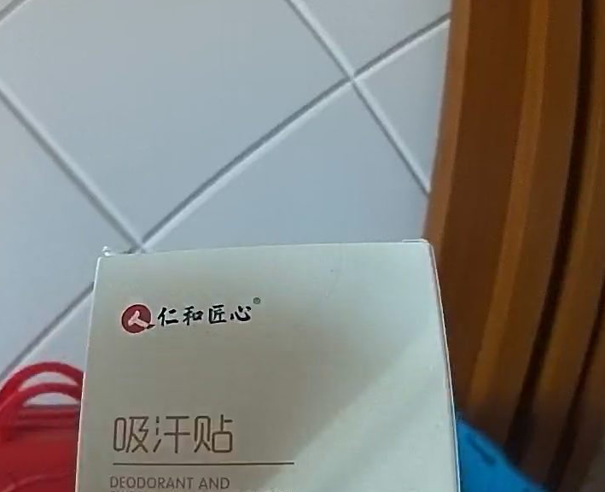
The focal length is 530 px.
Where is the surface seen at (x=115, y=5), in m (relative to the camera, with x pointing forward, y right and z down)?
(0.698, -0.264, -0.375)

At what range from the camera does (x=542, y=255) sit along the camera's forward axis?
79.0cm

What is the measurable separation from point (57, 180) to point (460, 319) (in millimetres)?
650

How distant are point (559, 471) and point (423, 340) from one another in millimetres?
1058

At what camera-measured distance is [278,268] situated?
0.108m

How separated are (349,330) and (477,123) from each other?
745 mm

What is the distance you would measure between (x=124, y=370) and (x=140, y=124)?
702mm

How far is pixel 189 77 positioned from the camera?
0.748 metres

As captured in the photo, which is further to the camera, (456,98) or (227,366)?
(456,98)

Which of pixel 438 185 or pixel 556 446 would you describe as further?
pixel 556 446

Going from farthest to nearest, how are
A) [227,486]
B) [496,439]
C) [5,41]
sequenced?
[496,439] → [5,41] → [227,486]

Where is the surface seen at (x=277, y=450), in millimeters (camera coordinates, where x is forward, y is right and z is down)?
(88, -4, 36)

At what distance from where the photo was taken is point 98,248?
0.742 metres

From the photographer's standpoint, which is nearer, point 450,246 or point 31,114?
point 31,114

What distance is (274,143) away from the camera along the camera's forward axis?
800 mm

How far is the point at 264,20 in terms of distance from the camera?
76.6 cm

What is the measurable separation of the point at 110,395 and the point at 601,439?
1.125 metres

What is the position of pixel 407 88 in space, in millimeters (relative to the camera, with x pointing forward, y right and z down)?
(849, 175, -270)

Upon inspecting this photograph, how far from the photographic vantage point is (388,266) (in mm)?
108

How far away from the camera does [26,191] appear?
2.289 ft

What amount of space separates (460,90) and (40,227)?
65.3 centimetres

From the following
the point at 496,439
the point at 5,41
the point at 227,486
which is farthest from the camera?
the point at 496,439

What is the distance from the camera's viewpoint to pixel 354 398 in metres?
0.093
